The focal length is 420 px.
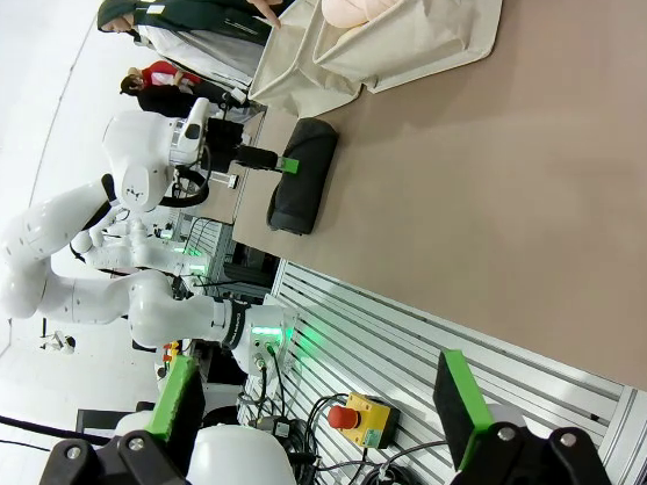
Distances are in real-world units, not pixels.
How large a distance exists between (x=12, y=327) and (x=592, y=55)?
4.59 metres

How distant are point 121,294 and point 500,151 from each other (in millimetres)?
837

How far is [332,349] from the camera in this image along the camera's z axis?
864 mm

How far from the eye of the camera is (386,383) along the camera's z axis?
69.6 centimetres

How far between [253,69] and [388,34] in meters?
1.51

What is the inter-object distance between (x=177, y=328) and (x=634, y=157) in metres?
0.93

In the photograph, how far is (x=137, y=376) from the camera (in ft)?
12.58

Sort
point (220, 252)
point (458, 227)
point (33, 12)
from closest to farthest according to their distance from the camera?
point (458, 227) < point (220, 252) < point (33, 12)

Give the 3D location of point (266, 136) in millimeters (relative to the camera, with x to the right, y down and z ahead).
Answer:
(-168, -315, 1223)

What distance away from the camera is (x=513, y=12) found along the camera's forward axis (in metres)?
0.43

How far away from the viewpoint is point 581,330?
0.948ft

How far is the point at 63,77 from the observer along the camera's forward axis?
11.387 ft

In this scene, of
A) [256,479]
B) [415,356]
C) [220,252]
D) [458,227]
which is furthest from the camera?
[220,252]

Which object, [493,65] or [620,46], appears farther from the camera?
[493,65]

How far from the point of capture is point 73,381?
3379 millimetres

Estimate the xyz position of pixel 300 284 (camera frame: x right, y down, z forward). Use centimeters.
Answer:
(-5.9, 10.8, 107.5)

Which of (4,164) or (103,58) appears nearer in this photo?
(4,164)

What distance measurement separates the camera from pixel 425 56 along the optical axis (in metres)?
0.50

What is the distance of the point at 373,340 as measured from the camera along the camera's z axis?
0.76m

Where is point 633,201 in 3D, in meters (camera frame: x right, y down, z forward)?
(0.245, -0.036, 0.271)

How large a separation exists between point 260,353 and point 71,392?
3.30 metres

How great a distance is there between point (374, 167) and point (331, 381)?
1.495ft
